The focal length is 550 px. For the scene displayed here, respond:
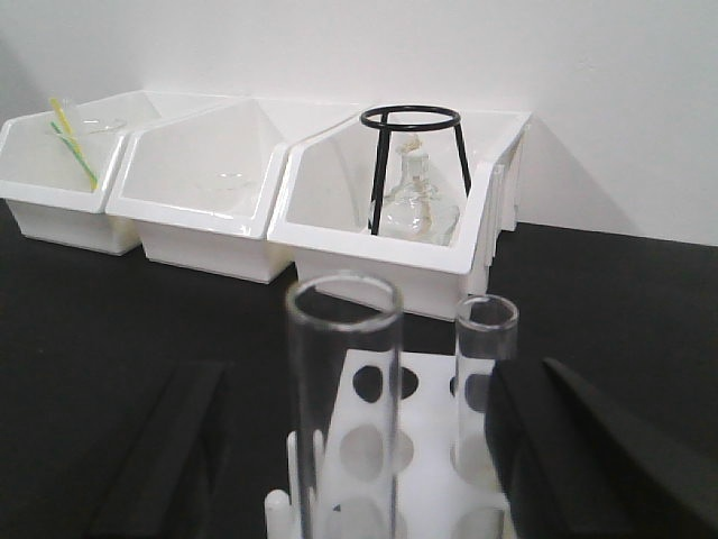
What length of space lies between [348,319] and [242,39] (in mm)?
583

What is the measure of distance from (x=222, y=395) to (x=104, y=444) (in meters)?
0.025

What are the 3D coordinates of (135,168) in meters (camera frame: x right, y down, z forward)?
(-0.193, -0.071, 0.484)

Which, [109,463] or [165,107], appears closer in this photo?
[109,463]

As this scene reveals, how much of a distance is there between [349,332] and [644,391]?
301 millimetres

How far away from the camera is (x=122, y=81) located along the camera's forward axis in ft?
2.326

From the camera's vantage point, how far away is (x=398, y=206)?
46.2cm

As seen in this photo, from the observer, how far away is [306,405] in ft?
0.362

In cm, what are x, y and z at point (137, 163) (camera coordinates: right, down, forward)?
(-19.1, -7.6, 48.4)

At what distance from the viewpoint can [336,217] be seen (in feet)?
1.635

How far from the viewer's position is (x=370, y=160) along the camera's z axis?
53.8 centimetres

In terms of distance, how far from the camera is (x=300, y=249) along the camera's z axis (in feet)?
1.380

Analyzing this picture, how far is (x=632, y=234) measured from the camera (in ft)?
1.751

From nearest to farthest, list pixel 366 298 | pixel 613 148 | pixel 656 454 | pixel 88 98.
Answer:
pixel 656 454 → pixel 366 298 → pixel 613 148 → pixel 88 98

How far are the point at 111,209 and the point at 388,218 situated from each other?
233 mm

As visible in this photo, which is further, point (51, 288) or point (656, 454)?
point (51, 288)

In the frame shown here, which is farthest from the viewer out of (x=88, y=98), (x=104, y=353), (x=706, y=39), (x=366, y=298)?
(x=88, y=98)

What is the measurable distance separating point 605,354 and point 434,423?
0.236 m

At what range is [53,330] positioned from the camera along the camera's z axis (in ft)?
1.335

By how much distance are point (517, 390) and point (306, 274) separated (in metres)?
0.348

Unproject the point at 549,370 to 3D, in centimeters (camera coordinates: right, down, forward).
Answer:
(3.6, 2.2, 10.5)

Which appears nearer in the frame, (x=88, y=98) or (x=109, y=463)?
(x=109, y=463)

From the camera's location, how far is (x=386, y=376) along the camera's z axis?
0.359ft
